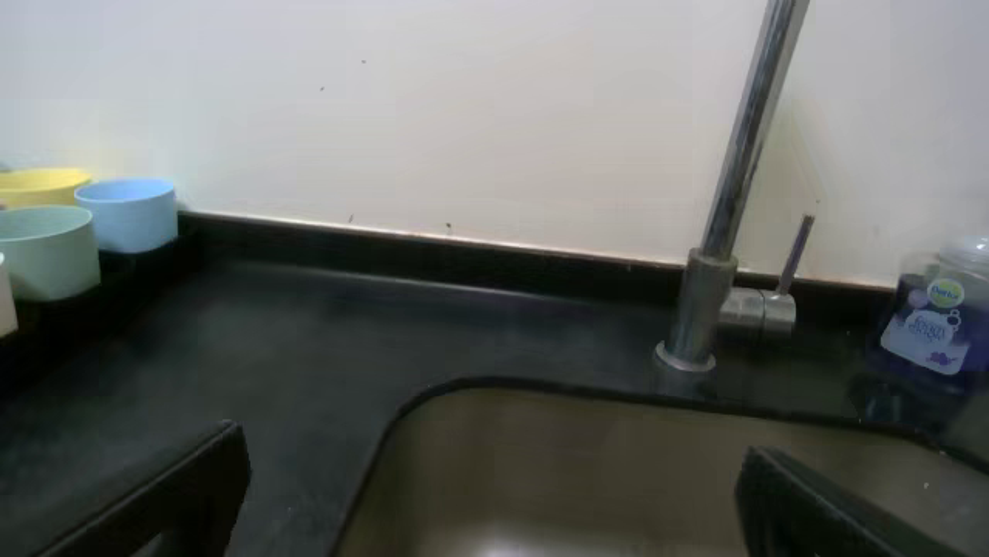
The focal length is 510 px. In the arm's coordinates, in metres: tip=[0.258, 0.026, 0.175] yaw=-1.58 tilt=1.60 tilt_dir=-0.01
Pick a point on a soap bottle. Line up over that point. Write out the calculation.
Soap bottle: pixel (927, 334)
Where the gripper would land: below the picture
Gap right in the picture ≈ 0.339 m
Gap up in the picture ≈ 0.264 m
Picture right, in the arm's axes = (cos(yaw), sin(yaw)) = (cos(-1.58), sin(-1.58)) = (-0.009, -1.000)
Picture up, in the arm's axes = (-sin(yaw), cos(yaw)) = (1.000, -0.009)
Move = gap right × picture right + gap up × picture up = 0.339 × (-0.009, -1.000) + 0.264 × (1.000, -0.009) = (0.261, -0.341) m
Target = tip + move = (0.258, 0.026) + (0.261, -0.341) = (0.519, -0.315) m
Distance to move = √(0.261² + (-0.341)²) = 0.429 m
Lined up before the move (within 0.02 m)? 0.429 ≥ 0.02, so no
